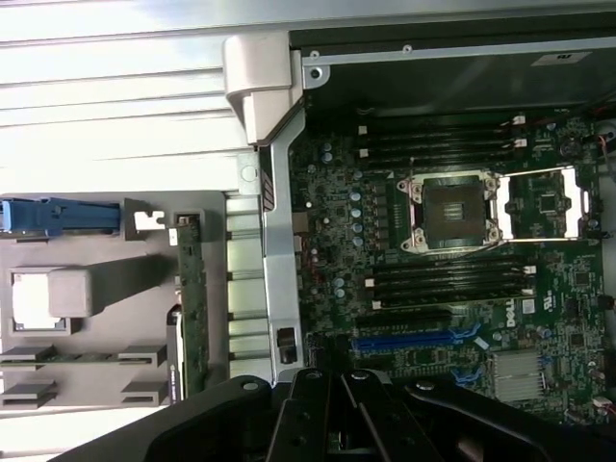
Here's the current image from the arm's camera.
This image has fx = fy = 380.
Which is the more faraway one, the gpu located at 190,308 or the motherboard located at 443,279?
the motherboard
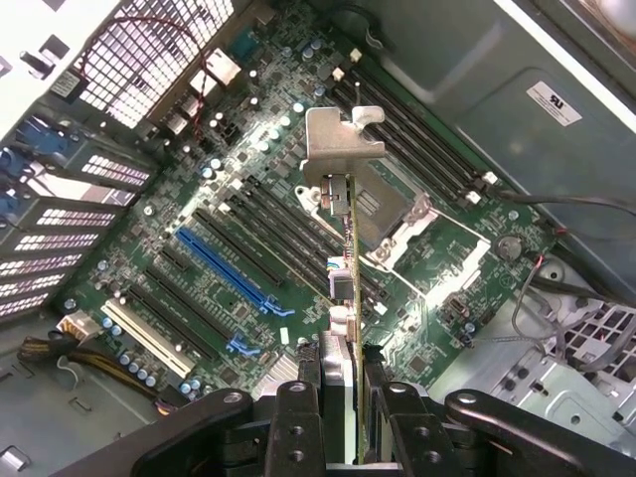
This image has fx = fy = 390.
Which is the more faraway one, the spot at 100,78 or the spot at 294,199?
the spot at 294,199
